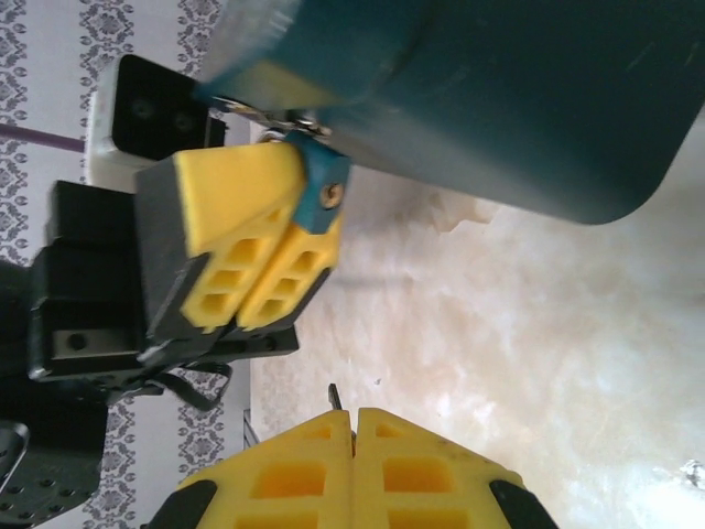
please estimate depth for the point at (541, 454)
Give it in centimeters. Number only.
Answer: 15.1
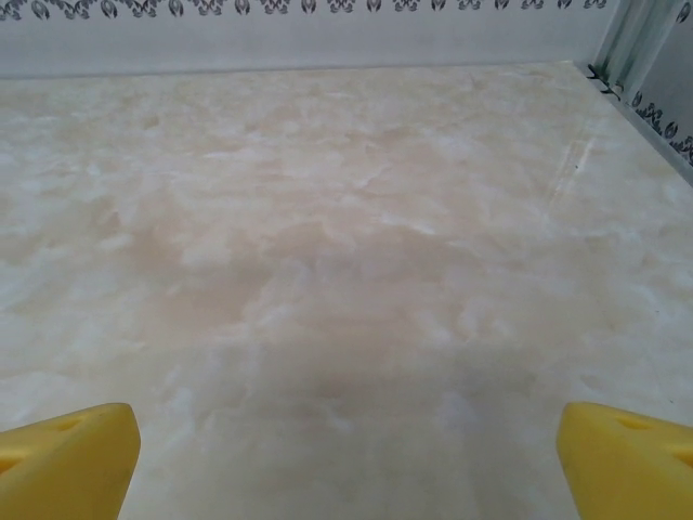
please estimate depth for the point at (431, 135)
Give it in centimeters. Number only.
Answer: 31.6
